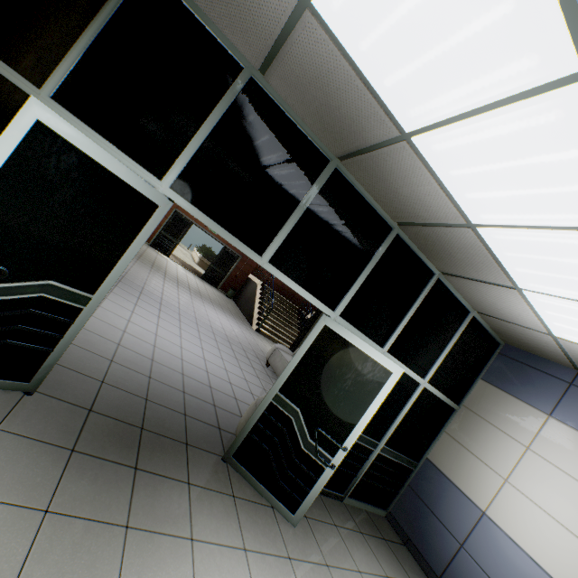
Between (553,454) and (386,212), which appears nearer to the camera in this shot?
(386,212)

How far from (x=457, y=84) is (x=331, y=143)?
132cm

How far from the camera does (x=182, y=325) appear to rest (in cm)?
651

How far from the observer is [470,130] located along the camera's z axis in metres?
1.68

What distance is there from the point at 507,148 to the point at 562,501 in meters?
4.01

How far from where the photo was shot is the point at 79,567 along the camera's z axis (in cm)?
160

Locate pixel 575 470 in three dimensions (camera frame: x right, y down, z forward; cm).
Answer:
(327, 207, 330)

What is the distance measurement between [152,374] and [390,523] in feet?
13.7

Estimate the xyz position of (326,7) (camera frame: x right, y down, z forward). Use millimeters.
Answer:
(204, -1530, 1571)

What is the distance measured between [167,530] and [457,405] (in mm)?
4302

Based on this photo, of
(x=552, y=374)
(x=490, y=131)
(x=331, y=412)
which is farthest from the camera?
(x=552, y=374)

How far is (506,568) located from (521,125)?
15.0ft

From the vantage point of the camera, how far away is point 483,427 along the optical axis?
4.17m

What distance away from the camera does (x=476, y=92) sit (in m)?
1.47

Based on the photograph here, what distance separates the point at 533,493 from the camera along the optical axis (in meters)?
3.45

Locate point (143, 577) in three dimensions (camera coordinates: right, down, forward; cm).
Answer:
(-88, 175, 175)

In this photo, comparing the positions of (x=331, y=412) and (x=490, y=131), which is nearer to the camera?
(x=490, y=131)

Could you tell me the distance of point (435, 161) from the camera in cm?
206

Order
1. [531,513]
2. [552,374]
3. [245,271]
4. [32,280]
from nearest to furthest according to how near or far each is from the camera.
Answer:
[32,280], [531,513], [552,374], [245,271]

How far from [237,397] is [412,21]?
16.2 feet

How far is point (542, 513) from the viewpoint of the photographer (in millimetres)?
3309

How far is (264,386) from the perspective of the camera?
6359 mm

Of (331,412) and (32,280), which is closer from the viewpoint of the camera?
(32,280)
